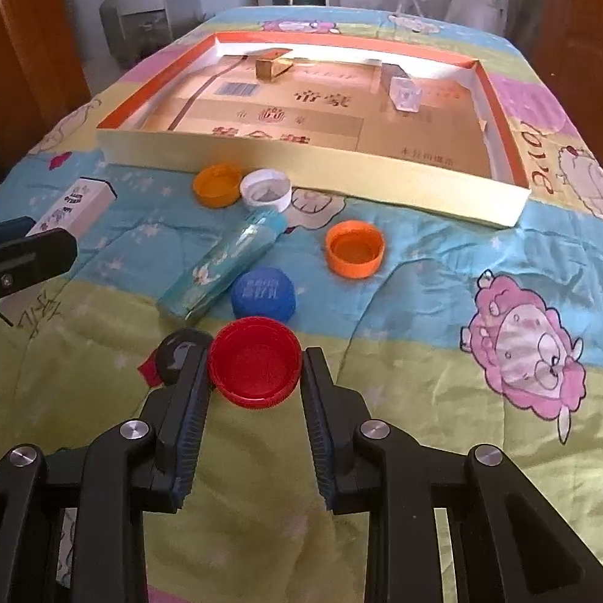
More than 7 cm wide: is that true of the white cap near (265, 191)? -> Nope.
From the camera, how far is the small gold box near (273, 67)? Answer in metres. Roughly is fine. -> Roughly 0.35 m.
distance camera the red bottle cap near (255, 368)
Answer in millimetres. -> Roughly 116 mm.
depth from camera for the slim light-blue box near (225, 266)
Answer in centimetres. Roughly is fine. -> Roughly 19 cm.
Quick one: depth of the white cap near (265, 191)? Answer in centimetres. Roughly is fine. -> Roughly 22 cm.
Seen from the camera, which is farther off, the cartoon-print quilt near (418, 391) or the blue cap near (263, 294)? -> The blue cap.
